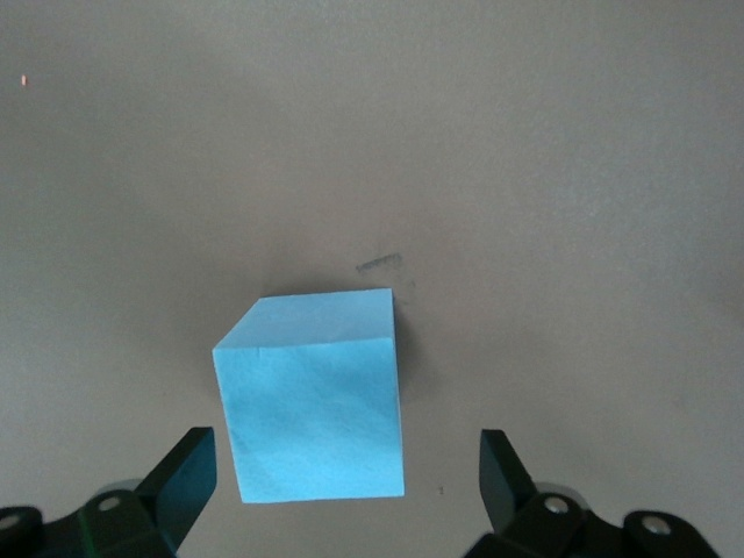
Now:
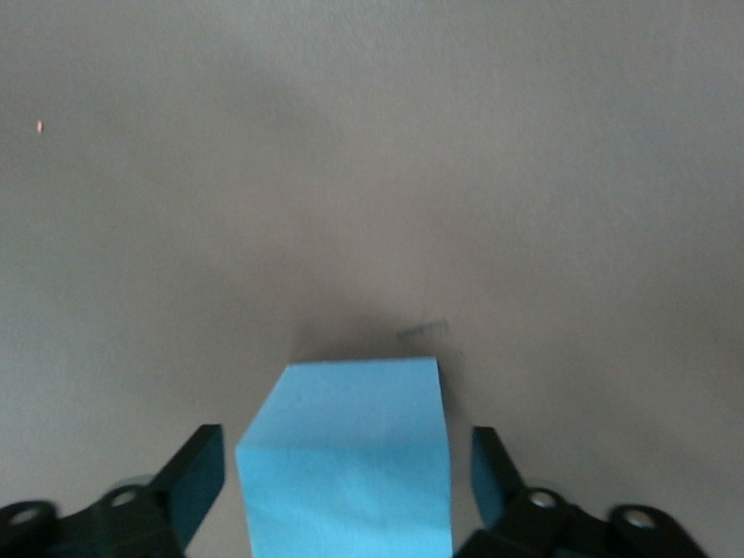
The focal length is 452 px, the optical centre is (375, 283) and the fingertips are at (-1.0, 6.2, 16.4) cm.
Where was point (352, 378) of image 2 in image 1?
[316, 303]
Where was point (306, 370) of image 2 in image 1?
[275, 300]
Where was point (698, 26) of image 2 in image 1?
out of view
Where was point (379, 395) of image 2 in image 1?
[338, 313]
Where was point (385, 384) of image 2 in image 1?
[344, 306]
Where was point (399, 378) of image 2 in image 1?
[357, 302]
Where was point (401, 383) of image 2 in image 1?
[358, 305]
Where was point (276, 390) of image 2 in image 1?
[249, 313]
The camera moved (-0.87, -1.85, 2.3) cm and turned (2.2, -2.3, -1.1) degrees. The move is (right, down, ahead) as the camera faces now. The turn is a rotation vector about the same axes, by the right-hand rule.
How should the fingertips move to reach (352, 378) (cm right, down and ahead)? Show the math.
In image 1: (316, 303)
Lens distortion: small
Corrected for the turn = (316, 303) rotated by (-2.2, 2.3, 1.1) degrees = (334, 319)
Parallax in y = 319 - 378 = -59 px
Pixels from centre = 319 - 283 = 36 px
Depth = (focal length · move down - pixels from centre · move ahead) / parallax = (452 · (-1.85) - 36 · 2.3) / (-59) = (-836.2 - 82.8) / (-59) = -919 / (-59) = 15.6 cm
Right of the camera = (x - centre x) · depth / focal length = (352 - 375) · 15.6 / 452 = -0.8 cm
Down from the camera = (y - centre y) · depth / focal length = (378 - 283) · 15.6 / 452 = 3.3 cm
Offset = (right, down, depth) - fingertips = (-0.8, 3.3, 15.6) - (-1.0, 6.2, 16.4) = (0.2, -2.9, -0.8) cm
Is that point where the fingertips would close? no
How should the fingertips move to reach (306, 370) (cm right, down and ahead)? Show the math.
In image 1: (275, 300)
Lens distortion: small
Corrected for the turn = (275, 300) rotated by (-2.2, 2.3, 1.1) degrees = (293, 315)
Parallax in y = 315 - 370 = -55 px
Pixels from centre = 315 - 283 = 32 px
Depth = (focal length · move down - pixels from centre · move ahead) / parallax = (452 · (-1.85) - 32 · 2.3) / (-55) = (-836.2 - 73.6) / (-55) = -909.8 / (-55) = 16.5 cm
Right of the camera = (x - centre x) · depth / focal length = (306 - 375) · 16.5 / 452 = -2.5 cm
Down from the camera = (y - centre y) · depth / focal length = (370 - 283) · 16.5 / 452 = 3.2 cm
Offset = (right, down, depth) - fingertips = (-2.5, 3.2, 16.5) - (-1.0, 6.2, 16.4) = (-1.5, -3.0, 0.1) cm
Is that point where the fingertips would close? no
